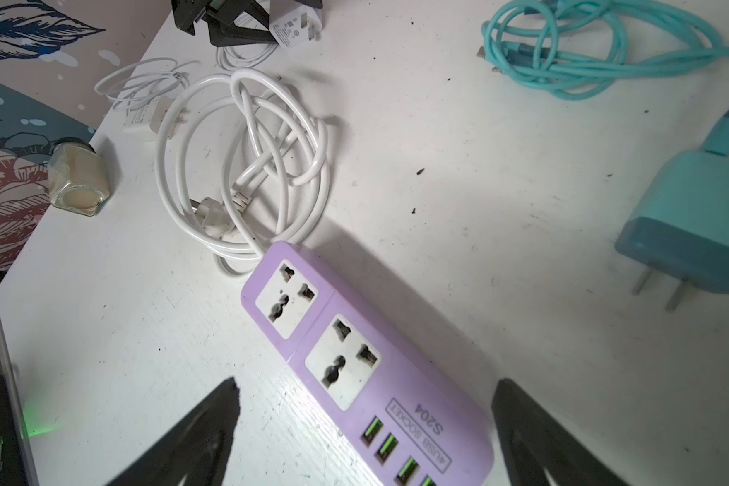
[request] What lateral and vertical jog brings the TCP onto the line toward the teal plug at (693, 231)? A rough figure will do.
[reply] You'd go 13 cm right and 4 cm up.
[request] How far do I shift left or right to line up with the purple power strip at (415, 426)? A rough figure will do.
[reply] Probably 2 cm right.
[request] Robot, how far up or down in your own frame do you need to shift to line up with the purple power strip at (415, 426)? A rough figure will do.
[reply] 5 cm down in the wrist view.
